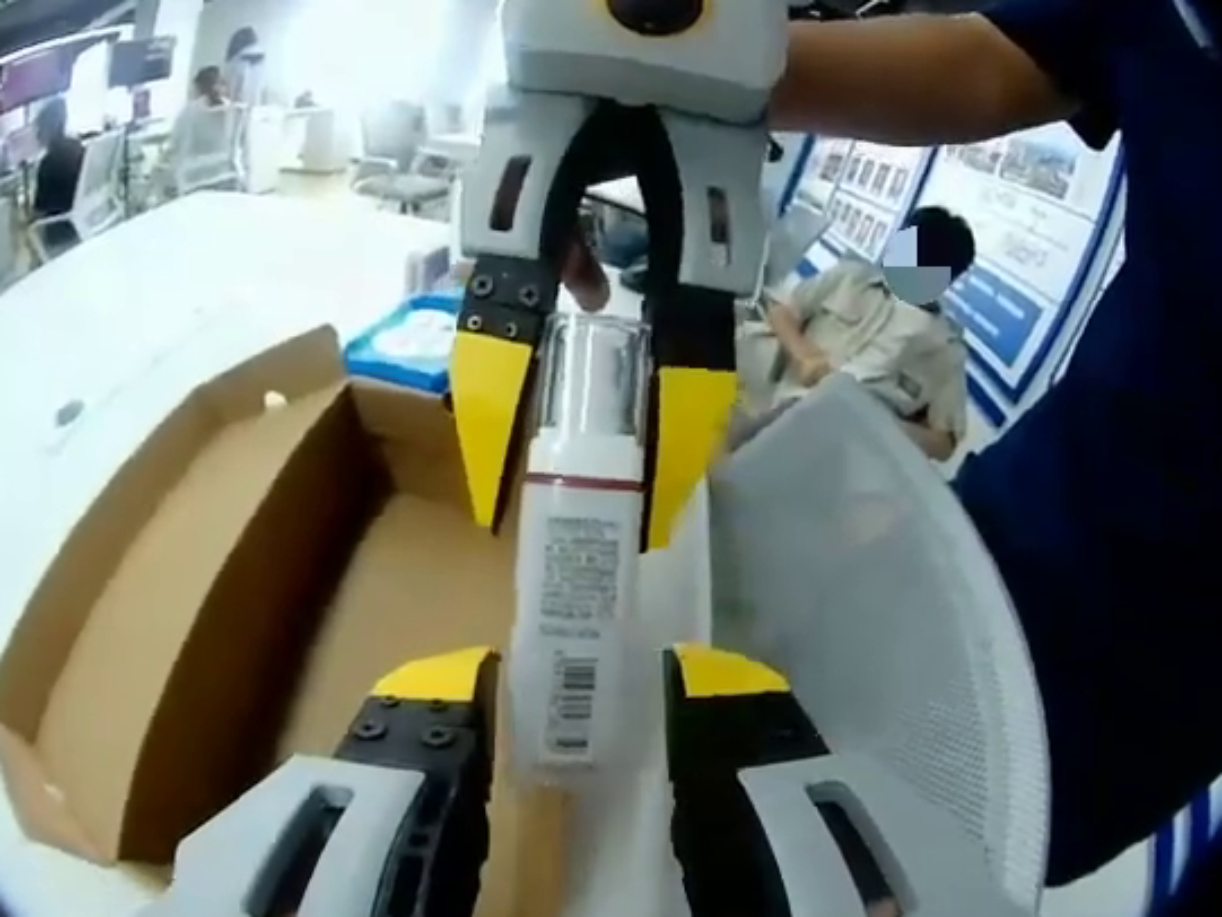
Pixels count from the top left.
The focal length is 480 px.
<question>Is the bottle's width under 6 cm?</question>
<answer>yes</answer>
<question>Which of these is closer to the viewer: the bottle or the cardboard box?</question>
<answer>the bottle</answer>
